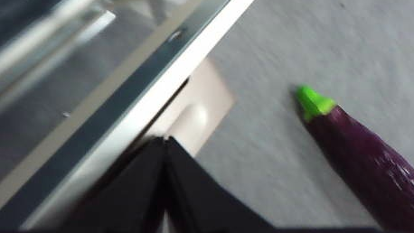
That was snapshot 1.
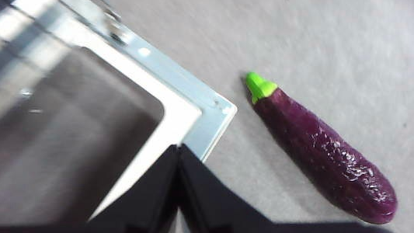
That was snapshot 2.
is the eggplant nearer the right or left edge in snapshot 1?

right

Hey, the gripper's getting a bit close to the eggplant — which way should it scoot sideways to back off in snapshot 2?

left

